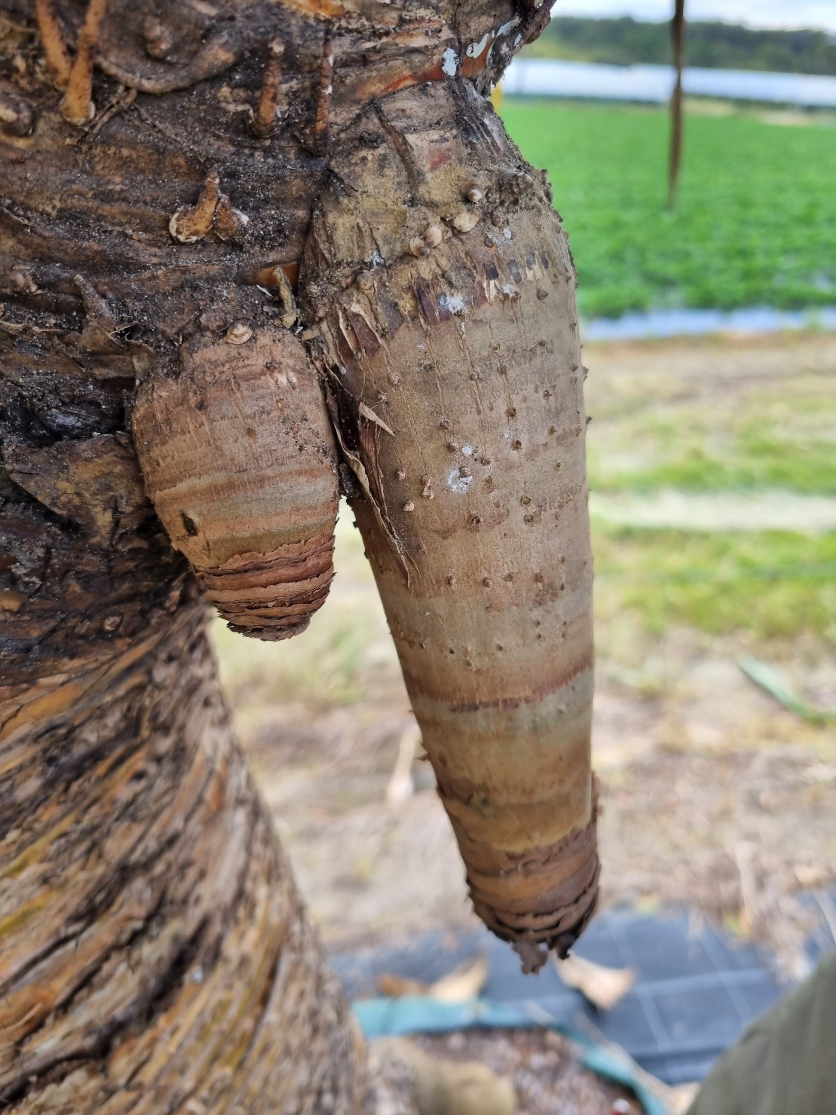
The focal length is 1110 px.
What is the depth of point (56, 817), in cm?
40.1
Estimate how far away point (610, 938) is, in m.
0.986
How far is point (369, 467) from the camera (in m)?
0.348
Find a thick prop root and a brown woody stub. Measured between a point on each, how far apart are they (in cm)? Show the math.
Thick prop root: at (469, 480), depth ≈ 34.8 cm
Brown woody stub: at (244, 476), depth ≈ 32.6 cm
Offset across the image ≈ 6.7 cm
Depth offset = 34.8 − 32.6 = 2.2 cm
Straight-line distance = √(offset across the image² + depth offset²) = √(6.7² + 2.2²) = 7.1 cm
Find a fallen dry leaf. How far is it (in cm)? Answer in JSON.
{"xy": [595, 980], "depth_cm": 94.1}
